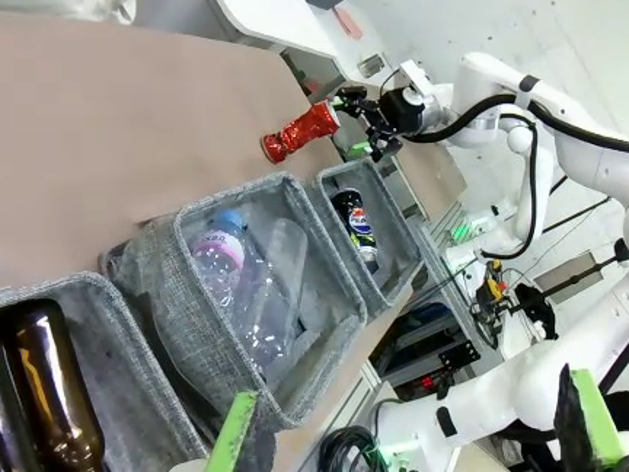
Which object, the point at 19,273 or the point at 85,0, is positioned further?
the point at 85,0

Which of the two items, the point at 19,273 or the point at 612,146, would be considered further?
the point at 612,146

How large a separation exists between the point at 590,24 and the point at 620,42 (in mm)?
207

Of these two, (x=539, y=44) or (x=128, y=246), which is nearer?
(x=128, y=246)

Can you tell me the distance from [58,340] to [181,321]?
0.113m

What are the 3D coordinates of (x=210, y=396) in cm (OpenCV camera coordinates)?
(-9.3, 14.2, 44.8)

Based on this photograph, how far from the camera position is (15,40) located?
489mm

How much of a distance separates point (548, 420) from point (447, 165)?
199.5 centimetres

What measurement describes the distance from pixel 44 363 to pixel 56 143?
0.253 metres

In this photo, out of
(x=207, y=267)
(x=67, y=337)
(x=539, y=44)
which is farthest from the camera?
(x=539, y=44)

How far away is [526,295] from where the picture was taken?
280.3 cm

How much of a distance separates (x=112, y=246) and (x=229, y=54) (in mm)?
539

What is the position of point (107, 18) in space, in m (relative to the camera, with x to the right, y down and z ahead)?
(-0.302, -0.319, 0.687)

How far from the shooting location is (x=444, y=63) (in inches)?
119.93

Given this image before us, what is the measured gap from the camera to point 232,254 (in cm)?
62.8

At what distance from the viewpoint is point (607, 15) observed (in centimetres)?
250.8

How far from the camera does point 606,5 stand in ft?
8.185

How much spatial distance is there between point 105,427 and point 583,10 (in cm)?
312.6

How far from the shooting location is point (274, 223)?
68.4 centimetres

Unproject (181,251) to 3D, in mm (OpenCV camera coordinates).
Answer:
(-109, 12, 424)

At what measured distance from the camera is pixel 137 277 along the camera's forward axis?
0.447 m

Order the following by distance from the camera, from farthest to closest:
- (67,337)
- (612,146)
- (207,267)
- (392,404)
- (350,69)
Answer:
(350,69) > (392,404) > (612,146) > (207,267) > (67,337)

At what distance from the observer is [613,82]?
2.607 metres
